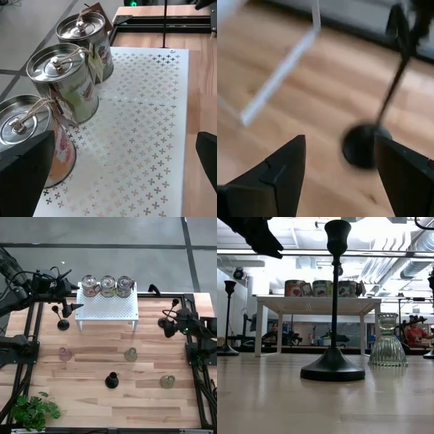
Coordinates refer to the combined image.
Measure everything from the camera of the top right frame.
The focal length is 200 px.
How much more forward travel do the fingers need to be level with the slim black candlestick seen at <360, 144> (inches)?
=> ~5.2 in
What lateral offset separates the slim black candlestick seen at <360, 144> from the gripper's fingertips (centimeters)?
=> Right 3.7 cm
